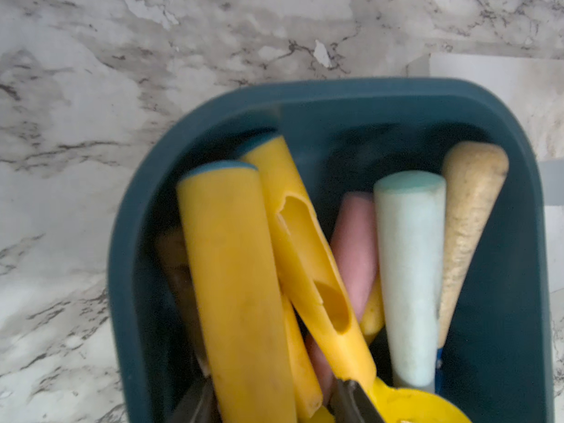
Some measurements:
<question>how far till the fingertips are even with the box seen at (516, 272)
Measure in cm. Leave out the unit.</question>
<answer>5.2</answer>
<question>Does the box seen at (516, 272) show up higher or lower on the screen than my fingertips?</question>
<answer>higher</answer>
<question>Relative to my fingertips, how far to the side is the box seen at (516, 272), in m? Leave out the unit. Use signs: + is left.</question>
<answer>-0.110</answer>
